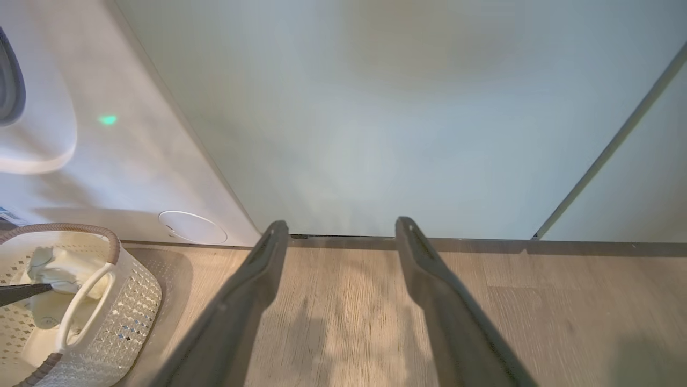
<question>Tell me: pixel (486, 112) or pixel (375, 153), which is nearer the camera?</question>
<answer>pixel (486, 112)</answer>
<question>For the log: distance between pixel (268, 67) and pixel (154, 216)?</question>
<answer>~35.7 cm</answer>
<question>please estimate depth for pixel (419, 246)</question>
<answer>~9.2 cm</answer>
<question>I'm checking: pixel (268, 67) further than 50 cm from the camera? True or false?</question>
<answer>false</answer>
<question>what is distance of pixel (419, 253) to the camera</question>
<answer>~8.9 cm</answer>
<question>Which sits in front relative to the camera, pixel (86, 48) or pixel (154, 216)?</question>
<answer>pixel (86, 48)</answer>
